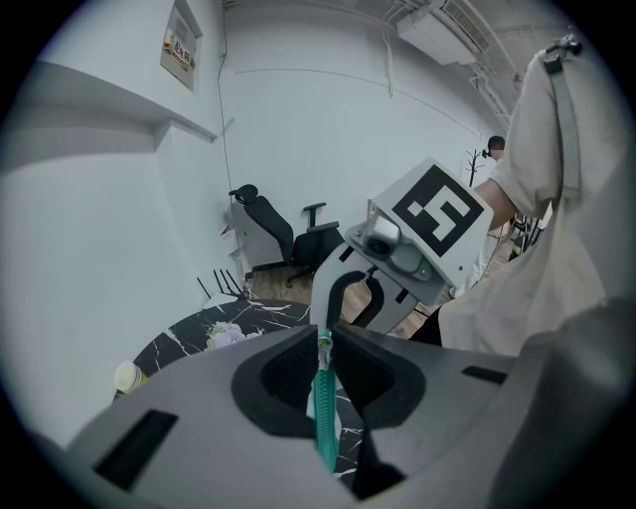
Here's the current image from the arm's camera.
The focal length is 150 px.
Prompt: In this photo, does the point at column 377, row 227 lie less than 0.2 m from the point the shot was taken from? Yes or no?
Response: yes

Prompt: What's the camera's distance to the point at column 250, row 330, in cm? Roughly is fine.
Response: 37 cm

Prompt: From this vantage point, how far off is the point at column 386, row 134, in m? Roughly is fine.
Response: 1.35 m

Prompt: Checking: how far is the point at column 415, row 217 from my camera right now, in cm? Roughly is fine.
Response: 9 cm

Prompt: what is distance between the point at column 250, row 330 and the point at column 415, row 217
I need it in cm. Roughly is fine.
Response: 45 cm

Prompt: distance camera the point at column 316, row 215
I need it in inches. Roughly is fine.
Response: 65 in

